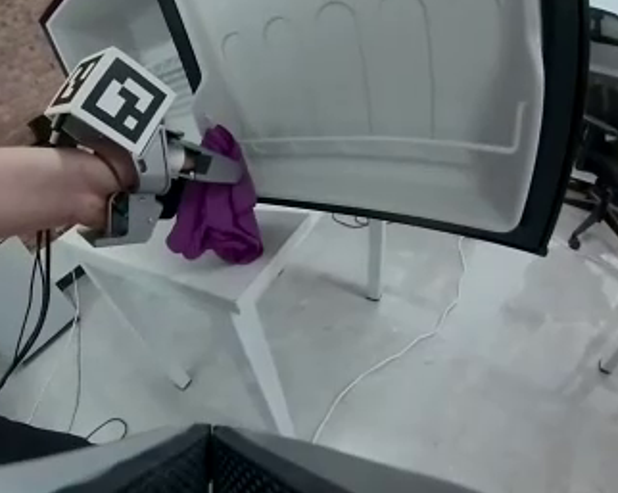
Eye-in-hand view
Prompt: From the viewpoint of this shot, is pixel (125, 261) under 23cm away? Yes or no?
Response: no

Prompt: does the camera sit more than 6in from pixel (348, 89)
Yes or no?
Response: yes

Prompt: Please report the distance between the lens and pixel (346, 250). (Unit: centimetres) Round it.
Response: 131cm

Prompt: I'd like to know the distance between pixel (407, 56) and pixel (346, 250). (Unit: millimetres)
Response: 1111mm

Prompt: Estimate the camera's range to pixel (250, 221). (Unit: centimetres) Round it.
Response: 33cm

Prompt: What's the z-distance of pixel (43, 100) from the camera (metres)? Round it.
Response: 1.20m

